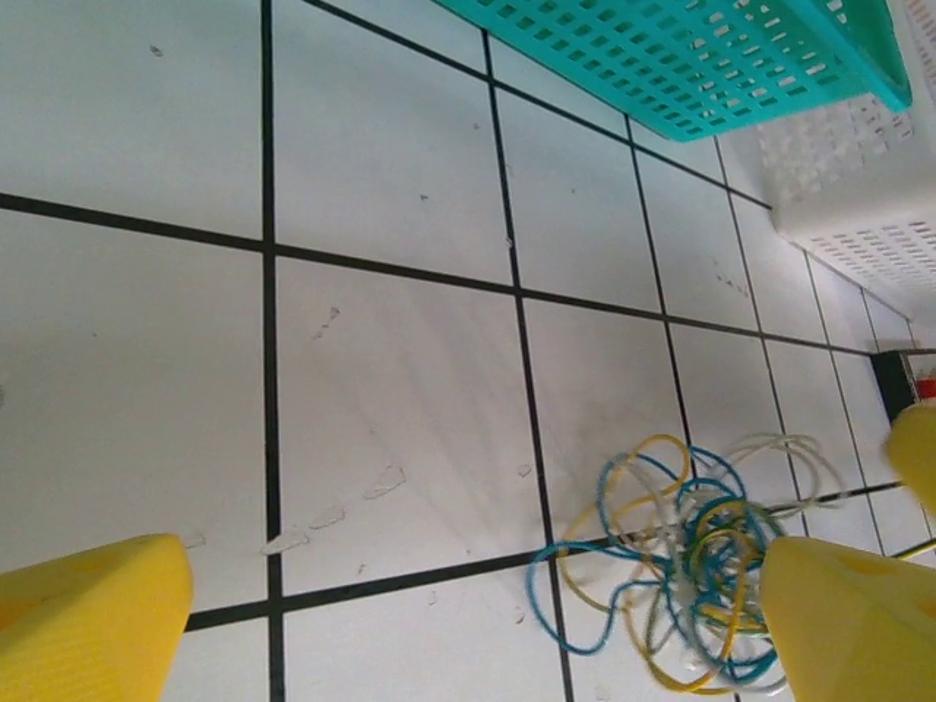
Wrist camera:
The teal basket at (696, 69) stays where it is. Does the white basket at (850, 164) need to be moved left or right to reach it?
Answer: Left.
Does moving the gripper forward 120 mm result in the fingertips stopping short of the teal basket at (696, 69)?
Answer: Yes.
